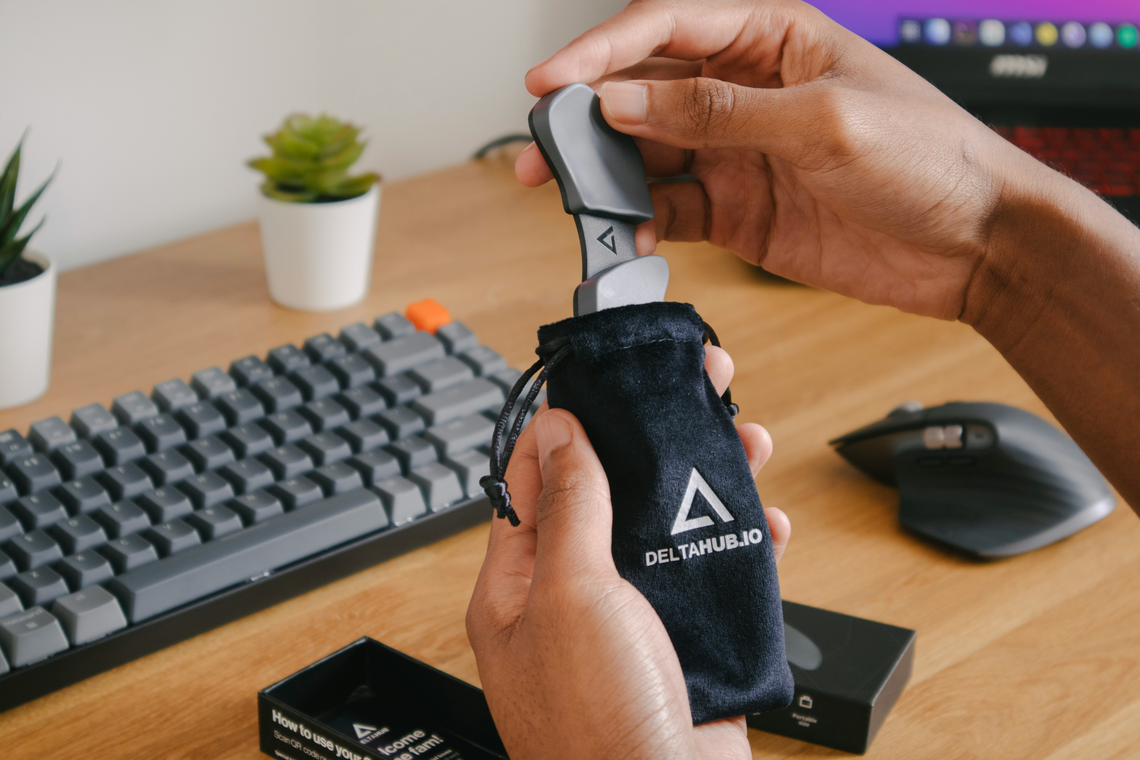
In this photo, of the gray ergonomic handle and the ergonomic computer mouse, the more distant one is the ergonomic computer mouse.
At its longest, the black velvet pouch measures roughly 14.0 cm.
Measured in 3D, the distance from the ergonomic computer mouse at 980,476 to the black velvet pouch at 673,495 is 19.5 cm.
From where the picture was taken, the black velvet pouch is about 50.7 cm away.
